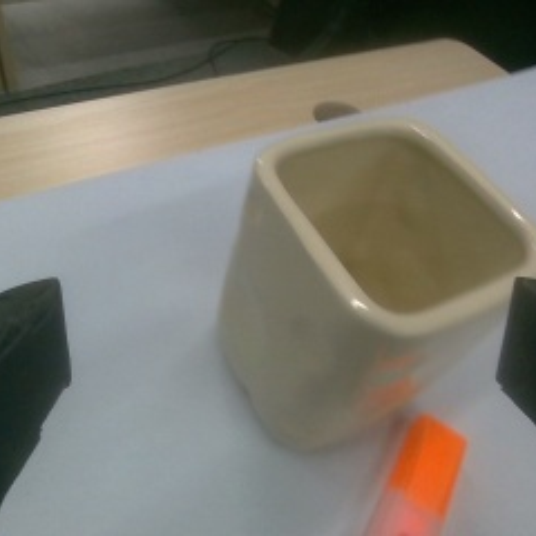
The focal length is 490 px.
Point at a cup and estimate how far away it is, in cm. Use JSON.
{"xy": [387, 244], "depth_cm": 21.3}
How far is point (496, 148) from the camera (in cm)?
37.9
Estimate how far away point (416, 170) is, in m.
0.185
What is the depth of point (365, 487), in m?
0.201
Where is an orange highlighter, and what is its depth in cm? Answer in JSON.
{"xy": [409, 514], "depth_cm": 18.4}
